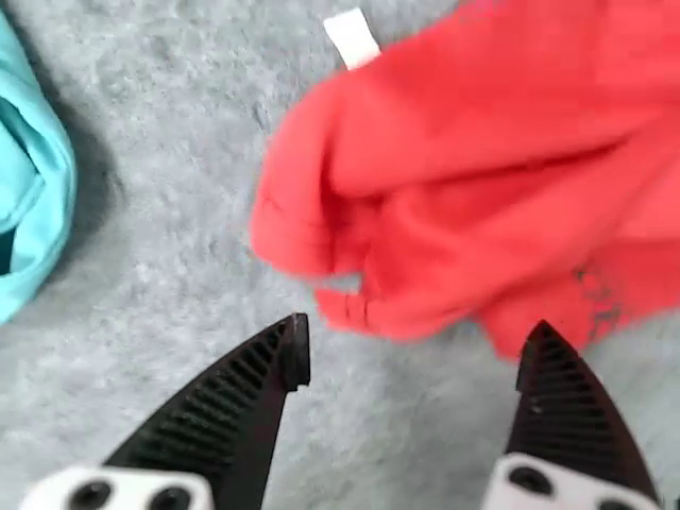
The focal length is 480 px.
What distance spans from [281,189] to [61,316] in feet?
0.331

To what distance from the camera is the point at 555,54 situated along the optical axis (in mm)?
150

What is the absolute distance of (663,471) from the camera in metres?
0.196

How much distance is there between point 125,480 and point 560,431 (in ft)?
0.241

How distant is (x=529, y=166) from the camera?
14.8 cm

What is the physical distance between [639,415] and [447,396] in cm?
7.8

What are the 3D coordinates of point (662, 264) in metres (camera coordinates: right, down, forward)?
(0.111, 0.005, 0.161)

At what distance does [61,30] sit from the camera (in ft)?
0.538

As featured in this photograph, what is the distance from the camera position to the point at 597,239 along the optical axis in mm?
151

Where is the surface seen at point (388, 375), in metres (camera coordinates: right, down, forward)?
(0.023, 0.048, 0.185)

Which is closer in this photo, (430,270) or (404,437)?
(430,270)

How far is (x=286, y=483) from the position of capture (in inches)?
7.53

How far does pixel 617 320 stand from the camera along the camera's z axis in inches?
6.35

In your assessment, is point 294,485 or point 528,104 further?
point 294,485

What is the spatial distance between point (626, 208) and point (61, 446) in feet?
0.715

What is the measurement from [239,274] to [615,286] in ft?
0.424

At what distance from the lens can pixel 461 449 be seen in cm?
19.0

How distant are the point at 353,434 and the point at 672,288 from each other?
0.403 feet

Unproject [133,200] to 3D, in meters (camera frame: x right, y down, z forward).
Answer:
(-0.070, -0.018, 0.174)

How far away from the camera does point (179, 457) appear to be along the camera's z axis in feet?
0.268
